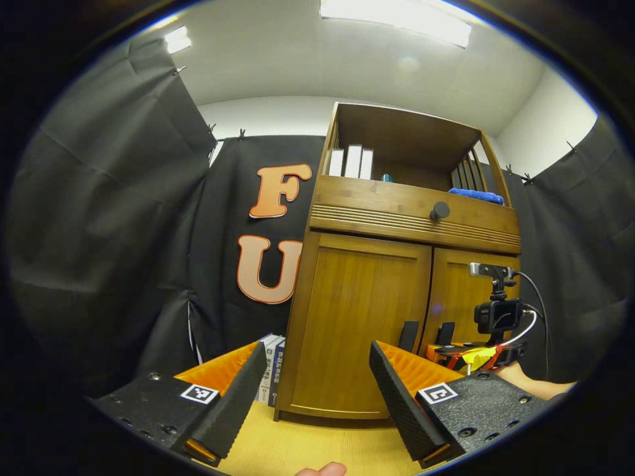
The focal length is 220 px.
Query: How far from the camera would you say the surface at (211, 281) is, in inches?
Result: About 36.0 in from the camera.
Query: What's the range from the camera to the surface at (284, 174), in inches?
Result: Maybe 38.5 in.
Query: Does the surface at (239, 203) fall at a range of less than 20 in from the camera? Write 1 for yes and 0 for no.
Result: 0
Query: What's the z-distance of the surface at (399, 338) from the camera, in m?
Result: The camera is 0.374 m from the surface at (399, 338).
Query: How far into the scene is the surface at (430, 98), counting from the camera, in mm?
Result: Estimated at 1385 mm.
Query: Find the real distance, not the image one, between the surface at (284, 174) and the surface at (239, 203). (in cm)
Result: Straight line: 27.4 cm.
